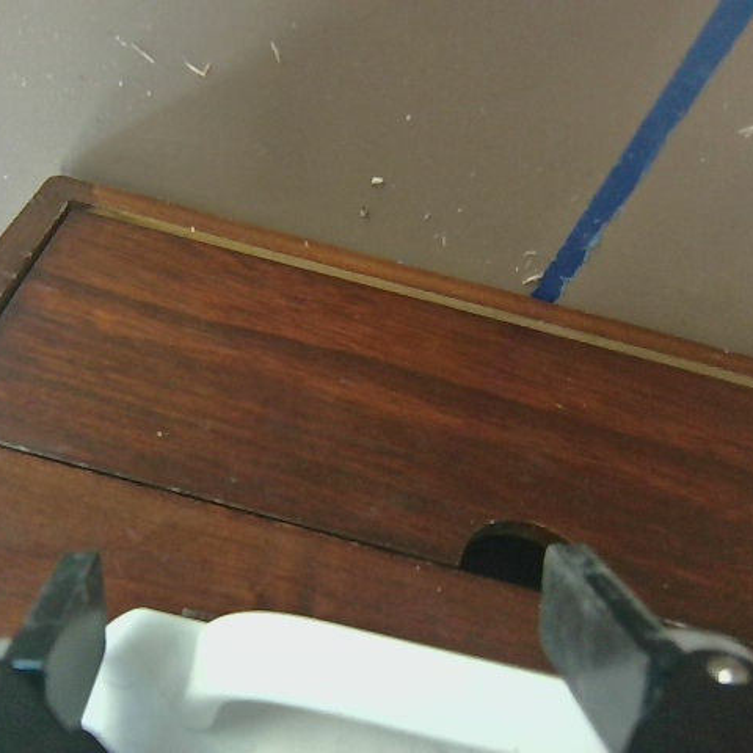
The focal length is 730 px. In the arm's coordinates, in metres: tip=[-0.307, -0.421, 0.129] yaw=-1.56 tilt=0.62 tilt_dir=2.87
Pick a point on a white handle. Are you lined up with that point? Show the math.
White handle: at (369, 678)
Where the gripper would land, going straight down: (383, 210)
Gap right in the picture ≈ 0.014 m
Gap up in the picture ≈ -0.043 m
Picture right, in the arm's axes = (cos(yaw), sin(yaw)) = (cos(-1.56), sin(-1.56)) = (0.011, -1.000)
Picture up, in the arm's axes = (-sin(yaw), cos(yaw)) = (1.000, 0.011)
Move = gap right × picture right + gap up × picture up = 0.014 × (0.011, -1.000) + (-0.043) × (1.000, 0.011) = (-0.043, -0.014) m
Goal = tip + move = (-0.307, -0.421) + (-0.043, -0.014) = (-0.350, -0.435) m
Distance to move = √((-0.043)² + (-0.014)²) = 0.045 m
Lined up (within 0.02 m)? 0.045 ≥ 0.02, so no
